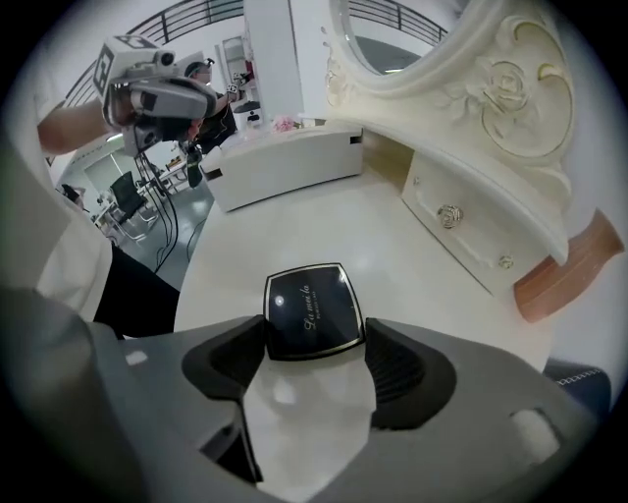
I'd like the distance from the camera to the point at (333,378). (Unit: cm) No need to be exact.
The point at (333,378) sits about 8 cm away.
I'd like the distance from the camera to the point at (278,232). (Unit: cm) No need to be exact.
The point at (278,232) sits about 17 cm away.
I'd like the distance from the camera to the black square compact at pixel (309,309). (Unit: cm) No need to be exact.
The black square compact at pixel (309,309) sits about 10 cm away.
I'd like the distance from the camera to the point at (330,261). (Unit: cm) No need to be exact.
The point at (330,261) sits about 14 cm away.
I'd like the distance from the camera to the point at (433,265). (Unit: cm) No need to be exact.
The point at (433,265) sits about 12 cm away.
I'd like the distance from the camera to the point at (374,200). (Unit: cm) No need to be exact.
The point at (374,200) sits about 20 cm away.
